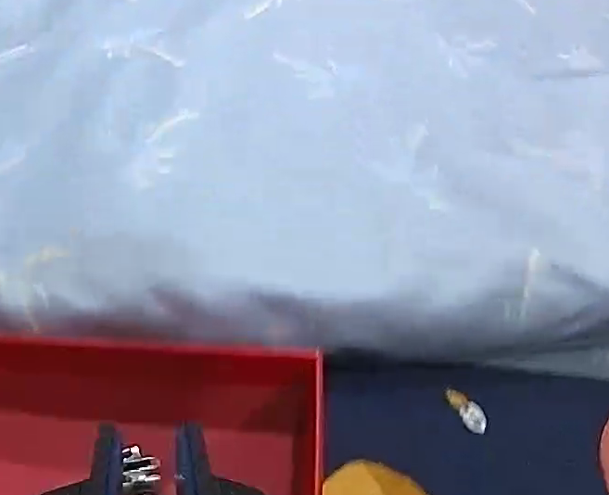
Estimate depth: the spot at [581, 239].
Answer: It's 20.6 centimetres away.
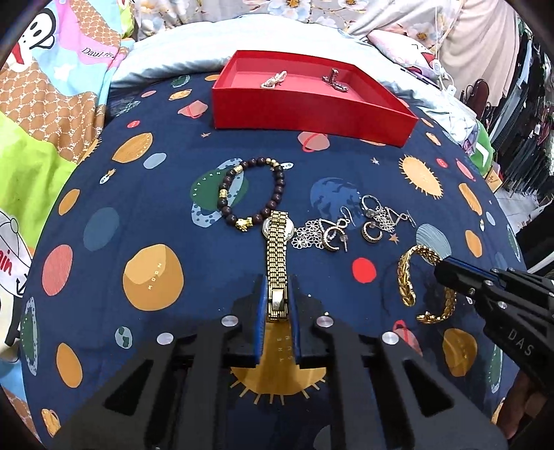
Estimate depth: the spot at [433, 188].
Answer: It's 20.2 centimetres away.
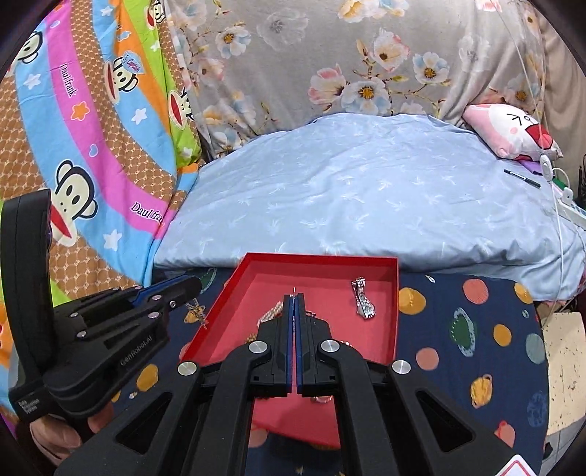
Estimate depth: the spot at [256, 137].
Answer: It's 99.8 centimetres away.
